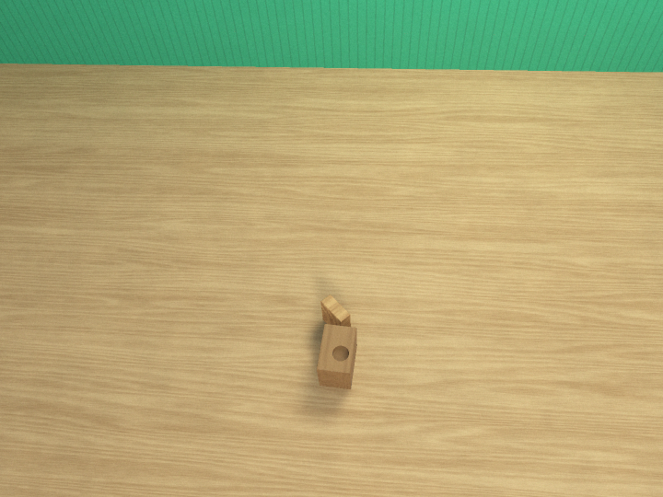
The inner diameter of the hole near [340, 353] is 2.2 cm.
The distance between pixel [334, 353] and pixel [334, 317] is 5.3 cm.
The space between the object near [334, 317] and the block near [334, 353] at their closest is 0.6 cm.
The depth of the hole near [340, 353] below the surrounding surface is 1.0 cm.
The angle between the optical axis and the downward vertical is 33°.
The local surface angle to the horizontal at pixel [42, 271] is 0°.
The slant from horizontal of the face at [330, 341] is 0°.
